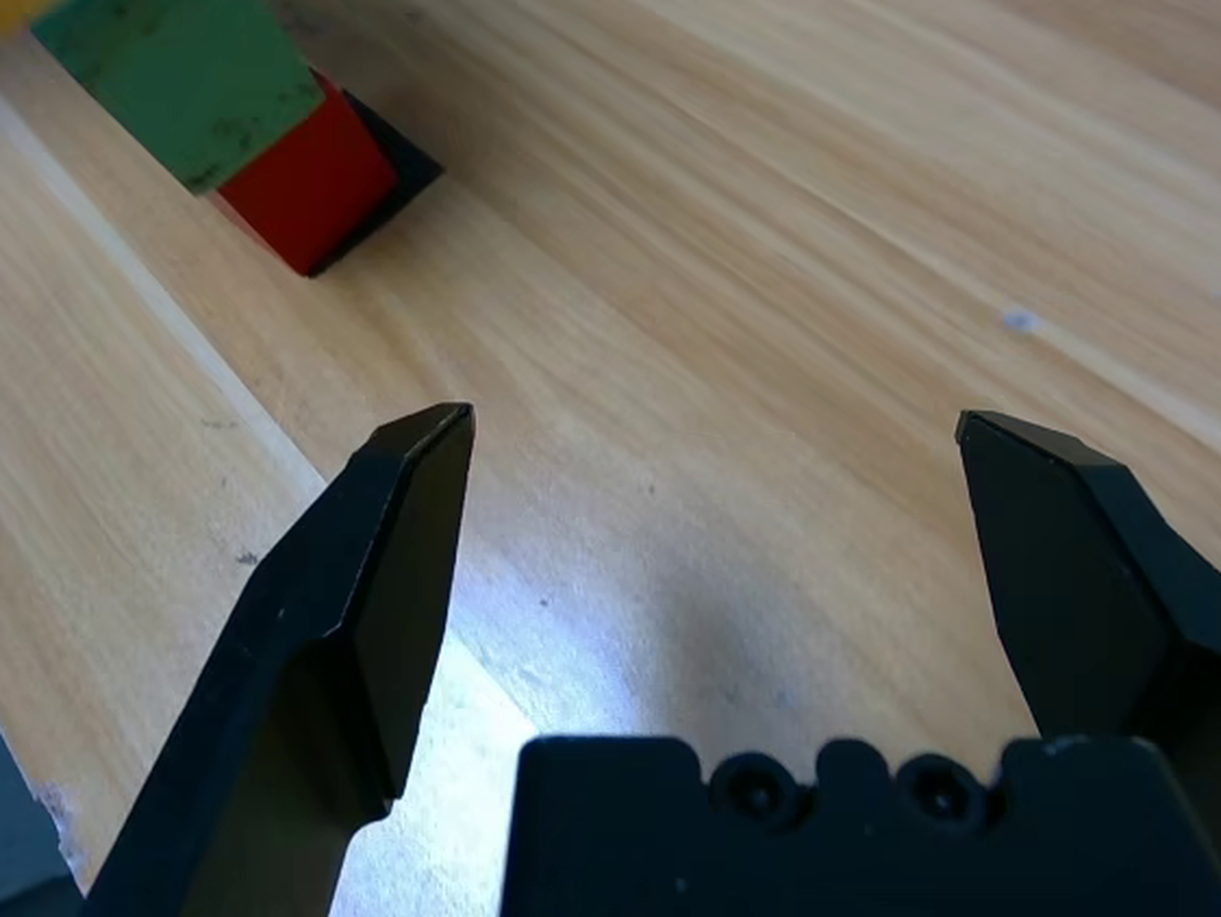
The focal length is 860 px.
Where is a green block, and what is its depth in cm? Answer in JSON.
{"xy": [174, 51], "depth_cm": 18.0}
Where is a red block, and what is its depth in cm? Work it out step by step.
Location: (311, 185)
Edge pixels: (261, 238), (363, 123)
Apparent size = sqrt((363 - 261)^2 + (238 - 123)^2) = 154 px
Physical size ≈ 4.1 cm
Distance from the camera = focal length * physical size / apparent size = 860 * 4.1 / 154 = 22.9 cm
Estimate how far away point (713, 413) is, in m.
0.203
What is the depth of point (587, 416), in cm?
20.9
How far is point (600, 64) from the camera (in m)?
0.261
